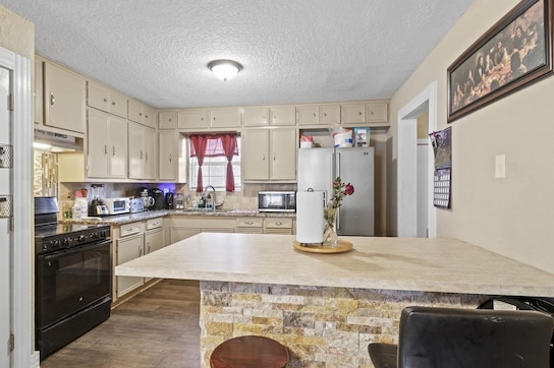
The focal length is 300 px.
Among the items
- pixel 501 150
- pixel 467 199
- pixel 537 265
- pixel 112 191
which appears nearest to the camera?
pixel 537 265

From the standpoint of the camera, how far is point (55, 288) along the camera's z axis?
233cm

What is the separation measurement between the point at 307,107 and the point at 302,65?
1.40 m

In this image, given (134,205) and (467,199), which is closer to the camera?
(467,199)

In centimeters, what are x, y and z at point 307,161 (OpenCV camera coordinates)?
(39, -30, 396)

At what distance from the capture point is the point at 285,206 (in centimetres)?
440

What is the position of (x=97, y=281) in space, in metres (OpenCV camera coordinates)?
(-1.70, 0.92, 2.81)

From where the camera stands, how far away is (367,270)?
1.26m

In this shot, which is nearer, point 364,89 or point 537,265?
point 537,265

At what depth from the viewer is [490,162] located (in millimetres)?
1723

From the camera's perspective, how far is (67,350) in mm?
2362

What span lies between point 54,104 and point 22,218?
4.14 feet

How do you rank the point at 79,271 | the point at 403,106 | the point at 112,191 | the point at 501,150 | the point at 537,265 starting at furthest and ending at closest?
the point at 112,191, the point at 403,106, the point at 79,271, the point at 501,150, the point at 537,265

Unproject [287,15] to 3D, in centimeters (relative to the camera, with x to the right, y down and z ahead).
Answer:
(7, -114, 204)

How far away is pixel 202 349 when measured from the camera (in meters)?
1.49

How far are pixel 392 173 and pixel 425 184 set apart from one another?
43 cm

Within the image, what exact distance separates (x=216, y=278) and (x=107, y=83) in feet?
10.3

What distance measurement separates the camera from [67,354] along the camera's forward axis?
230 cm

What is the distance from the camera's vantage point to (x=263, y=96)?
394cm

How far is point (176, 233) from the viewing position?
428cm

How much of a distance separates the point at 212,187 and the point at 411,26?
3.50 meters

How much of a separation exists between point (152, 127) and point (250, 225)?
6.91ft

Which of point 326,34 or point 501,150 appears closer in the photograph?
point 501,150
